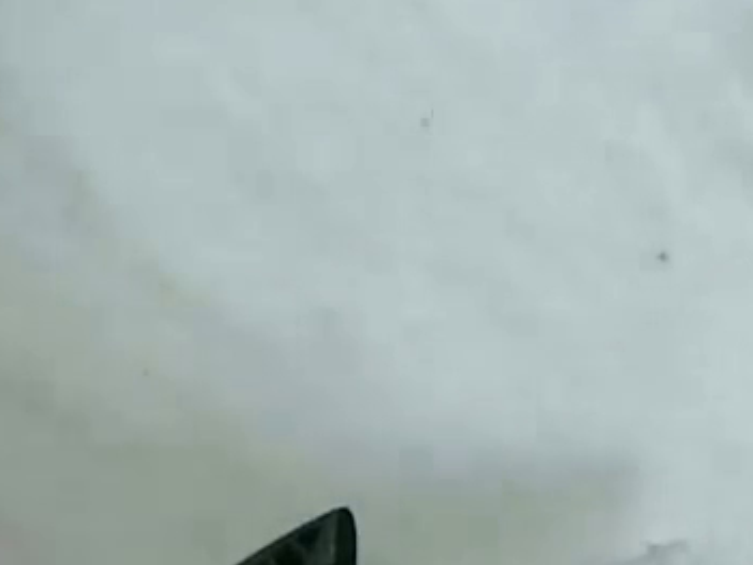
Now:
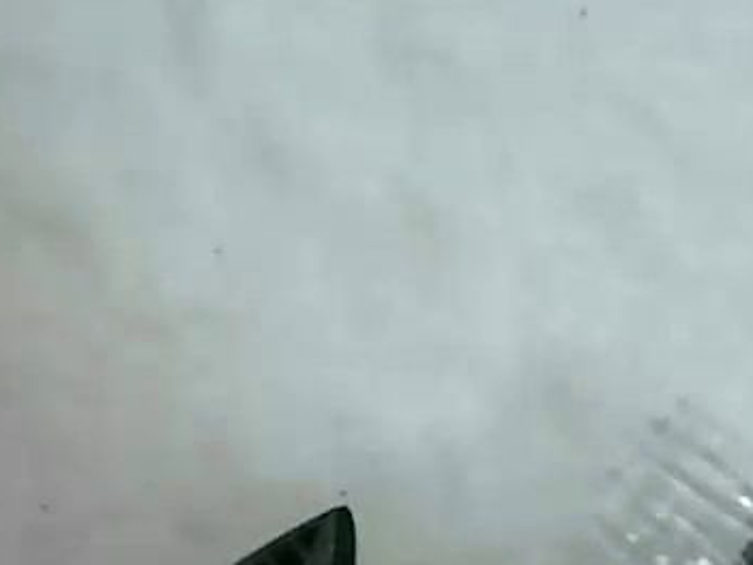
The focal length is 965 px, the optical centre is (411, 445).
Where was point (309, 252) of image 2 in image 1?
[206, 335]
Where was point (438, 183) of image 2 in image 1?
[307, 252]
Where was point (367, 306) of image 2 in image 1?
[270, 371]
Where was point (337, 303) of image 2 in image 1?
[243, 375]
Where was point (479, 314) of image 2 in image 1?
[372, 361]
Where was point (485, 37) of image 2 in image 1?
[318, 108]
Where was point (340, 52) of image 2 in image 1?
[186, 146]
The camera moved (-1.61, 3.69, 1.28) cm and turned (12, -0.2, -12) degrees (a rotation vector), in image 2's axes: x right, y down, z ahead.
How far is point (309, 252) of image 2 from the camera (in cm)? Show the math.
In image 1: (206, 335)
Lens distortion: small
Corrected for the turn = (206, 335) rotated by (-12, 0.2, 12) degrees = (217, 497)
Parallax in y = 497 - 252 = 245 px
Pixels from centre = 497 - 445 = 52 px
Depth = (focal length · move down - pixels from centre · move ahead) / parallax = (965 · 3.69 - 52 · 1.28) / 245 = (3560.85 - 66.56) / 245 = 3494.29 / 245 = 14.3 cm
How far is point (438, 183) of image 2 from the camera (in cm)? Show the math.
In image 1: (307, 252)
Lens distortion: small
Corrected for the turn = (307, 252) rotated by (-12, 0.2, 12) degrees = (333, 439)
Parallax in y = 439 - 183 = 256 px
Pixels from centre = 439 - 445 = -6 px
Depth = (focal length · move down - pixels from centre · move ahead) / parallax = (965 · 3.69 - (-6) · 1.28) / 256 = (3560.85 - (-7.68)) / 256 = 3568.53 / 256 = 13.9 cm
